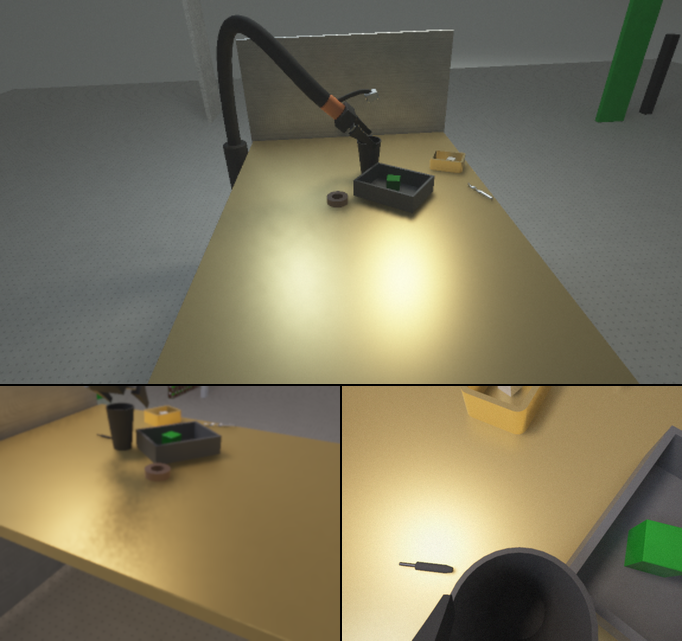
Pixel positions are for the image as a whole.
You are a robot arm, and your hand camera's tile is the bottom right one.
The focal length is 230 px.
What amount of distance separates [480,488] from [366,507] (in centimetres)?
12.9

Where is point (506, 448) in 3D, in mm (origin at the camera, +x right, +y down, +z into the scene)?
(-6, -79, 283)

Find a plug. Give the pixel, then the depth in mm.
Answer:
(429,567), 229 mm

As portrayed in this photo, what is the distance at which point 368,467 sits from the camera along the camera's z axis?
10.98 inches

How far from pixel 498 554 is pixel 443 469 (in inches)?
7.18

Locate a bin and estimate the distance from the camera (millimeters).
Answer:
[605,564], 231 millimeters

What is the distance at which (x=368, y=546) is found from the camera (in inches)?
9.71

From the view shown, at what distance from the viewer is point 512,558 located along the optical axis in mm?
136

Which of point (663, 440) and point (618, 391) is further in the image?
point (618, 391)

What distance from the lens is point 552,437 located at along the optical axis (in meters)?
0.286

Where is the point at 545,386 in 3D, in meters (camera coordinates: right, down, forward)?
(0.040, -0.155, 0.285)

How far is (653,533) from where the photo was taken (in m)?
0.201

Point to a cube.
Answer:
(655,549)

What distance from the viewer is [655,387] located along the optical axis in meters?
0.308

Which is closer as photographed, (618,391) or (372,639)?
(372,639)

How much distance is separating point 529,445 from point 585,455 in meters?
0.068

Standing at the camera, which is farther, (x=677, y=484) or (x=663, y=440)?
(x=677, y=484)

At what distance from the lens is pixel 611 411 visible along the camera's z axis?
297mm

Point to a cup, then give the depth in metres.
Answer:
(522, 600), 0.221 metres

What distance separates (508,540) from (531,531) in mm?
26

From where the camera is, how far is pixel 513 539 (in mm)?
245
